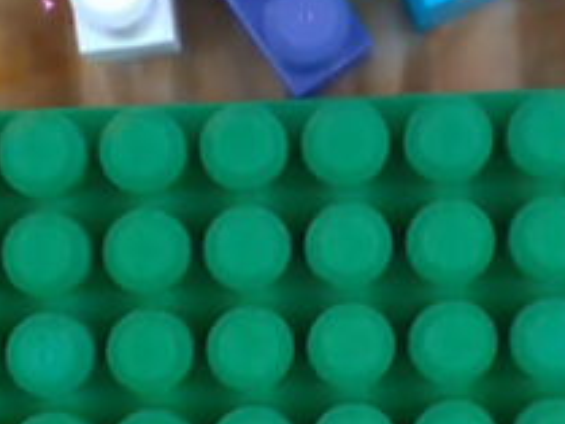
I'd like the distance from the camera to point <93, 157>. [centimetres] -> approximately 39.5 cm
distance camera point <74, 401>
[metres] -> approximately 0.391 m
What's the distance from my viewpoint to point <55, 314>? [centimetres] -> approximately 38.5 cm
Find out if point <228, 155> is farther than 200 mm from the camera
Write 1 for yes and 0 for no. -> 1
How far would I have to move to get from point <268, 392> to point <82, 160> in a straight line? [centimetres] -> approximately 9.4 cm
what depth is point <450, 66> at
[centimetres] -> approximately 42.1 cm
